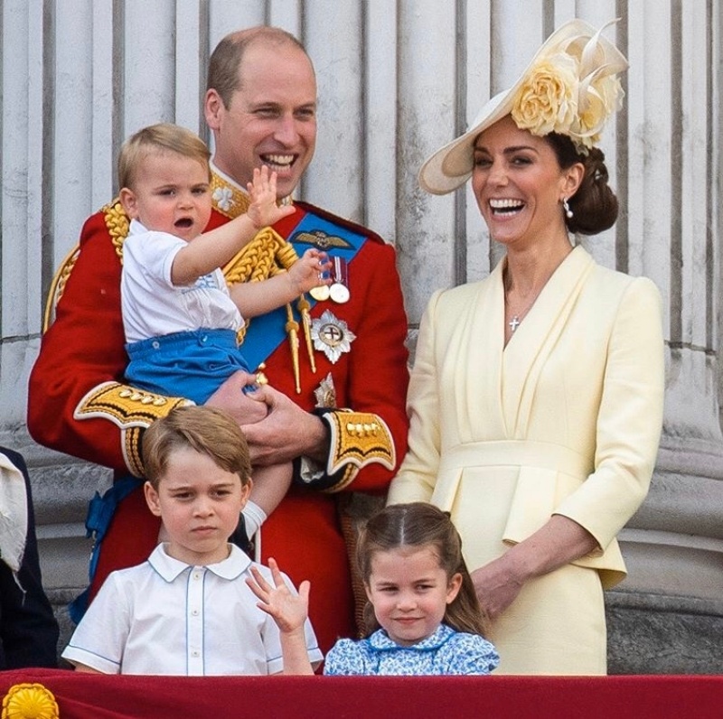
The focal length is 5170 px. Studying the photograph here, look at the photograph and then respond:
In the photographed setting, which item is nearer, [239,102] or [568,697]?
[568,697]

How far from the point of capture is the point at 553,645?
10.6m

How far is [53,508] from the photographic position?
12867 millimetres

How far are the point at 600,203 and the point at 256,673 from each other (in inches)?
80.2

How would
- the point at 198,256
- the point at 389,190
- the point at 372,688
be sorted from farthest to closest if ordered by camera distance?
the point at 389,190 > the point at 198,256 > the point at 372,688

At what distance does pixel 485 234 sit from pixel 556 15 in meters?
0.65

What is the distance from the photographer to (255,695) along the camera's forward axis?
8437 mm

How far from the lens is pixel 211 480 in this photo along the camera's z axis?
9945mm

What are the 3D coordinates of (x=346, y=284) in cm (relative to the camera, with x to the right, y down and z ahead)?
(-3, -17, 1170)

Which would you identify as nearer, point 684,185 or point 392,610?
point 392,610

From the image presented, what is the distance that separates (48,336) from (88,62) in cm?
213

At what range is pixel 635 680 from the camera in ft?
27.9

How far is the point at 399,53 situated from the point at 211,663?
11.4ft

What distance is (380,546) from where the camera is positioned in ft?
32.2

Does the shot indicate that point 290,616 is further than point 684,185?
No

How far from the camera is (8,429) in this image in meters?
13.3

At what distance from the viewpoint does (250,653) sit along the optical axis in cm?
991

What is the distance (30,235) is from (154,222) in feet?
8.09

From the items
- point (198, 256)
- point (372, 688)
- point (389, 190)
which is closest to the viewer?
point (372, 688)

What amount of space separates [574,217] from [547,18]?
173 cm

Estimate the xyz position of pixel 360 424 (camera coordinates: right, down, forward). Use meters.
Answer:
(0.00, 0.14, 11.13)

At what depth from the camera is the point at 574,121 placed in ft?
37.1

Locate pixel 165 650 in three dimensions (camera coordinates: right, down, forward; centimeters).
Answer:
(-37, 55, 984)
